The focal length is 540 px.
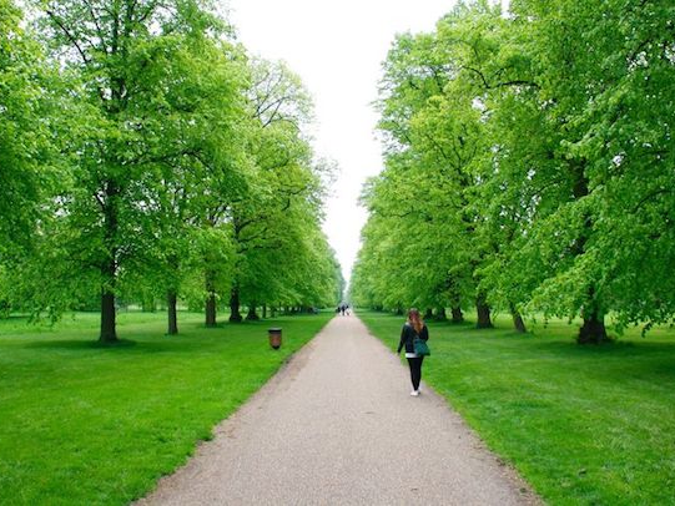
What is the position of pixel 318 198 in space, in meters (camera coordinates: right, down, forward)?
(-1.36, -3.95, 39.39)

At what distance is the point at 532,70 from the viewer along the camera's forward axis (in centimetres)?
1620

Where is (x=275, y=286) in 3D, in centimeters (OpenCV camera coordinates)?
(-448, 238, 3888)

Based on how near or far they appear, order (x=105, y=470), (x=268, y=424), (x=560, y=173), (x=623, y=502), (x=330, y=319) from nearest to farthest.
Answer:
1. (x=623, y=502)
2. (x=105, y=470)
3. (x=268, y=424)
4. (x=560, y=173)
5. (x=330, y=319)

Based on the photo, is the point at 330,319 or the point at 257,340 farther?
the point at 330,319

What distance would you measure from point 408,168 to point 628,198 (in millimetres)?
22461

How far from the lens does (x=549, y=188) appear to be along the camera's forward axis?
19501mm

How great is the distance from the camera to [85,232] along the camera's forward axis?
20.5 m

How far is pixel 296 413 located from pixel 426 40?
24668mm

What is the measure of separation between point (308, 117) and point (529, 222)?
2273cm

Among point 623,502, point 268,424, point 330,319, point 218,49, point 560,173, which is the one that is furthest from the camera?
point 330,319

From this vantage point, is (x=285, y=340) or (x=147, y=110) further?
(x=285, y=340)

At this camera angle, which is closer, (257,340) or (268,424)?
(268,424)

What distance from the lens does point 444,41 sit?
2644 cm

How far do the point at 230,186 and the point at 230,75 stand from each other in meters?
4.44

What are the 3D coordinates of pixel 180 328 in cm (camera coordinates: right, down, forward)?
(-1095, 526, 3775)

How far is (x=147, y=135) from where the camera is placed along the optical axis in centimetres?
1978

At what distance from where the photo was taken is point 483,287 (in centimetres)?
2113

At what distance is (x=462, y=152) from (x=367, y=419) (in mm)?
21829

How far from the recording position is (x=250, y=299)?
43746mm

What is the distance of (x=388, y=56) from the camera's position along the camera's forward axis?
33.8m

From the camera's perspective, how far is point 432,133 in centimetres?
2843

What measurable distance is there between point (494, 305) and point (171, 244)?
12318mm
